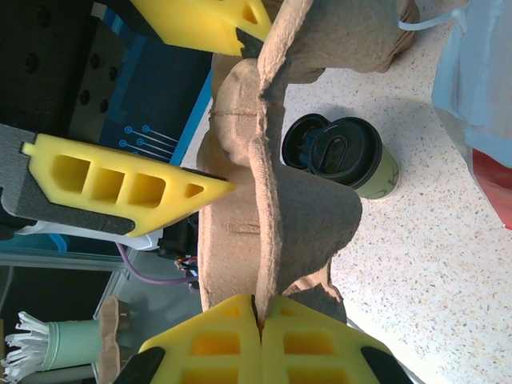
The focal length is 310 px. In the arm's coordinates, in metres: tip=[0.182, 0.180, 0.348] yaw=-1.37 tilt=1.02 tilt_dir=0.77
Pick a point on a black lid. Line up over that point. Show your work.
Black lid: at (347, 148)
Where the gripper would land: (472, 305)
Gap right in the image ≈ -0.066 m
Gap up in the image ≈ 0.163 m
Image right, in the arm's axes = (cos(yaw), sin(yaw)) = (cos(-1.37), sin(-1.37)) = (0.199, -0.980)
Image up, in the arm's axes = (-sin(yaw), cos(yaw)) = (0.980, 0.199)
Move = gap right × image right + gap up × image up = -0.066 × (0.199, -0.980) + 0.163 × (0.980, 0.199) = (0.147, 0.097) m
Goal = tip + move = (0.182, 0.180) + (0.147, 0.097) = (0.329, 0.277) m
Length of the move = √(0.147² + 0.097²) = 0.176 m
Lined up to begin with (within 0.02 m)? 0.176 ≥ 0.02, so no
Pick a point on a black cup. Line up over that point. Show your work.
Black cup: at (299, 138)
Where the gripper would land: (472, 305)
Gap right in the image ≈ -0.177 m
Gap up in the image ≈ 0.252 m
Image right, in the arm's axes = (cos(yaw), sin(yaw)) = (cos(-1.37), sin(-1.37)) = (0.199, -0.980)
Image up, in the arm's axes = (-sin(yaw), cos(yaw)) = (0.980, 0.199)
Move = gap right × image right + gap up × image up = -0.177 × (0.199, -0.980) + 0.252 × (0.980, 0.199) = (0.212, 0.224) m
Goal = tip + move = (0.182, 0.180) + (0.212, 0.224) = (0.394, 0.404) m
Length of the move = √(0.212² + 0.224²) = 0.308 m
Lined up to begin with (within 0.02 m)? 0.308 ≥ 0.02, so no
